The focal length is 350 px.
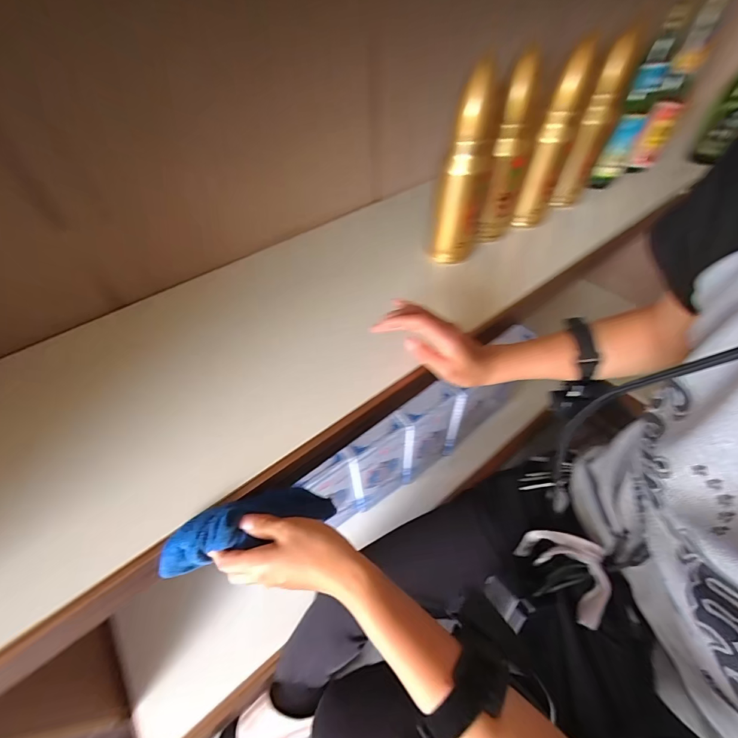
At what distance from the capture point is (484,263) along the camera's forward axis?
64.4 centimetres

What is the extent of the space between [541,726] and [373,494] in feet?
1.78

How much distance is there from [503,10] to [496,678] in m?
0.72

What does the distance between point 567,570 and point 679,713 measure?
0.12 m

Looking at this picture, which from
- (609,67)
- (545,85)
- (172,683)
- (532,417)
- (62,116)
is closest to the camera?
(62,116)

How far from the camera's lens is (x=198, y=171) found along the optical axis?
0.42 meters

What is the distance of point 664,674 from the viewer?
29.2 centimetres

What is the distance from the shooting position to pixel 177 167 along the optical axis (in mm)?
416

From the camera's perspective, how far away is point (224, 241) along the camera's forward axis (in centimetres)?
58.0

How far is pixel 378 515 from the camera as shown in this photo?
82.5 cm

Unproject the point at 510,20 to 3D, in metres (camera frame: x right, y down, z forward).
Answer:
(0.190, -0.469, 0.474)

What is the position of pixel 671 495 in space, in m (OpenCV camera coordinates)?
(0.188, 0.078, 0.219)

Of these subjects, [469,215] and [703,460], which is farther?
[469,215]

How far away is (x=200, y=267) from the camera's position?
2.026 ft

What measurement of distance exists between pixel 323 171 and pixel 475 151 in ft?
0.69

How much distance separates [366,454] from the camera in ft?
2.09

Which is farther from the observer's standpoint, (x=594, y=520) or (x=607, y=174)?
(x=607, y=174)

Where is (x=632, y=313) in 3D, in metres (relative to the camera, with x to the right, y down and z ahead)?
(0.292, -0.061, 0.391)

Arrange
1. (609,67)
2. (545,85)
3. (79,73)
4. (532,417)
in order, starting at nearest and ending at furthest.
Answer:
(79,73) < (545,85) < (609,67) < (532,417)

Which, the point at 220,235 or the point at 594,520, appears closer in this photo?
the point at 594,520

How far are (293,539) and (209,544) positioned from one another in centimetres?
8.5

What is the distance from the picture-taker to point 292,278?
62.2cm

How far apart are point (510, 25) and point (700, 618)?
0.67 m
